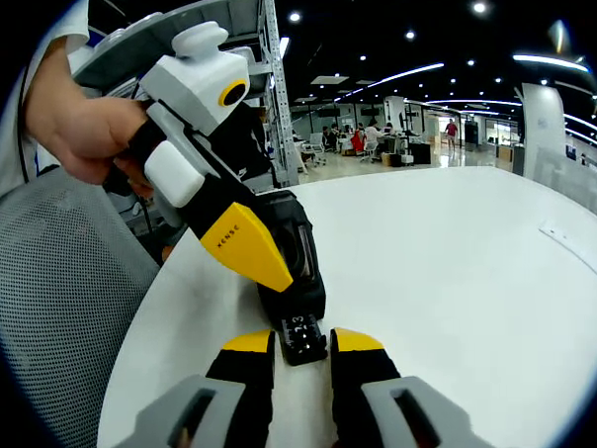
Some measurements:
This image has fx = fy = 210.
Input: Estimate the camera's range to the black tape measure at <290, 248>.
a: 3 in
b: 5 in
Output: b
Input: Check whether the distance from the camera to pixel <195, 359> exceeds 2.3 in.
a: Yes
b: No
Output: a
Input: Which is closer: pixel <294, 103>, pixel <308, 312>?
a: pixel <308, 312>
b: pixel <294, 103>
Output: a
